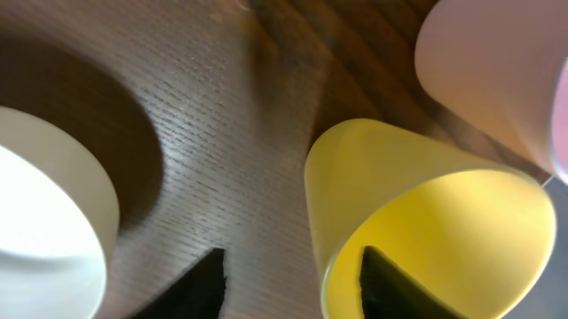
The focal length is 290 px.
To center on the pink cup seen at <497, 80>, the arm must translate right.
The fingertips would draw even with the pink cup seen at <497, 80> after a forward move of 0.017 meters.
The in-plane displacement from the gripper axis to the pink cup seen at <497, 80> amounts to 0.064 meters to the right and 0.056 meters up.
